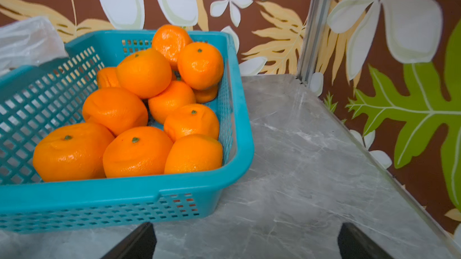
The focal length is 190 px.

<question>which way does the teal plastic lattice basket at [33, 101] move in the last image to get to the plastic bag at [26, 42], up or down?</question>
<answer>Up.</answer>
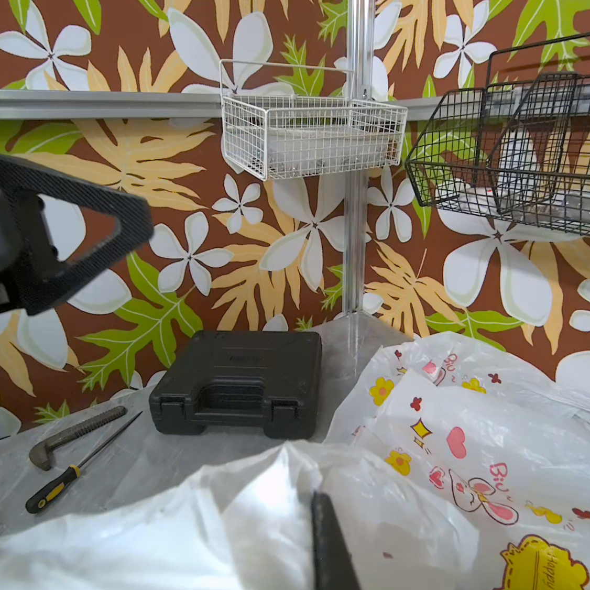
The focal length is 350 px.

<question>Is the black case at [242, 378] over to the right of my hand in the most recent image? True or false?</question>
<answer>False.</answer>
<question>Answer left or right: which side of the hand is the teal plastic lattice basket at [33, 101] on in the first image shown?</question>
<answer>Left.</answer>
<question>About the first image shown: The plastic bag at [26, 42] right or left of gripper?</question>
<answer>Left.</answer>
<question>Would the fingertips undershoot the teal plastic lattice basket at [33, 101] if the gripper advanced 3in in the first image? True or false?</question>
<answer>True.</answer>
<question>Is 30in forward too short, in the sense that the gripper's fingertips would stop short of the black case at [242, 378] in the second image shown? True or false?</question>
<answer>False.</answer>
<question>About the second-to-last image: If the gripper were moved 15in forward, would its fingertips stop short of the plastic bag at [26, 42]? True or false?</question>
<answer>False.</answer>
